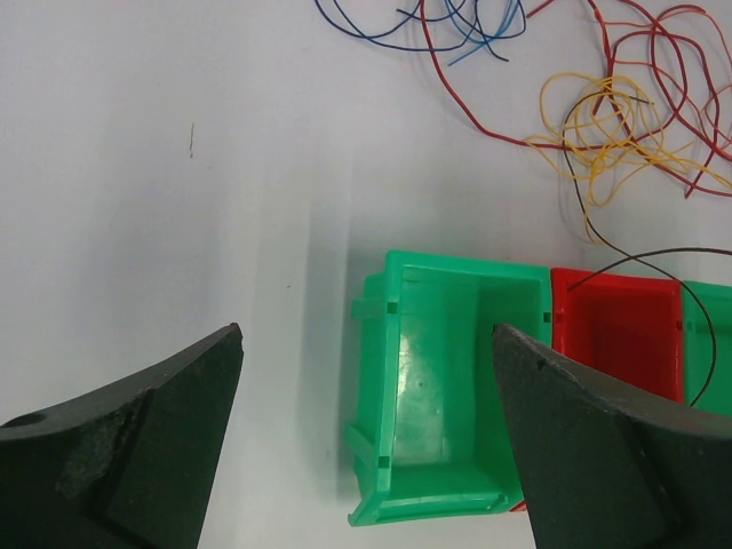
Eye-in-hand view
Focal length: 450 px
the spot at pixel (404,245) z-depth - 35.7 cm
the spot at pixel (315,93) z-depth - 34.5 cm
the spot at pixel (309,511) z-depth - 31.7 cm
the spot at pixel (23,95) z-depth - 28.4 cm
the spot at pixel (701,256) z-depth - 46.0 cm
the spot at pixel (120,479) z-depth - 7.7 cm
